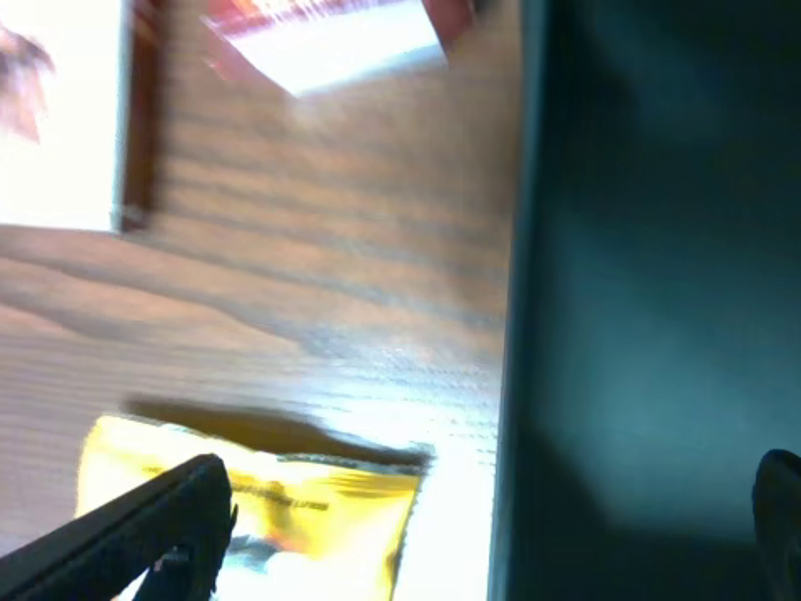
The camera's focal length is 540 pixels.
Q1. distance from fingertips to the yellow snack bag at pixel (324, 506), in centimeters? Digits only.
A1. 9.2

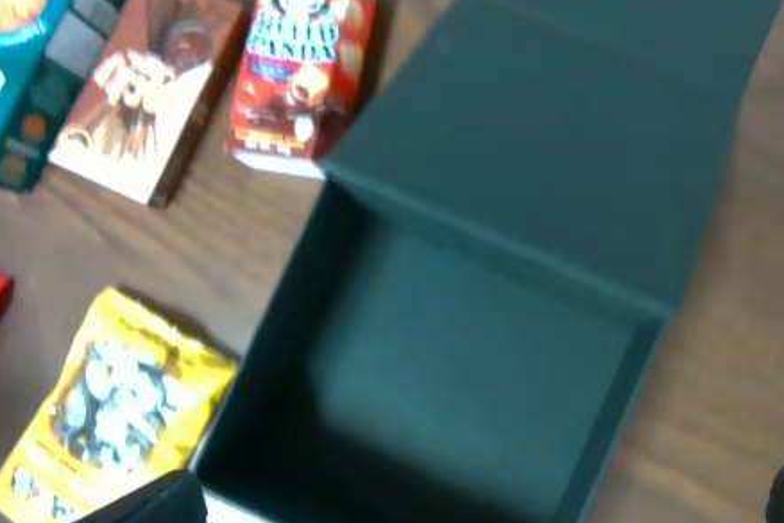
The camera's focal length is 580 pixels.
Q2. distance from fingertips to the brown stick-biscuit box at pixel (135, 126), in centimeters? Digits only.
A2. 39.5

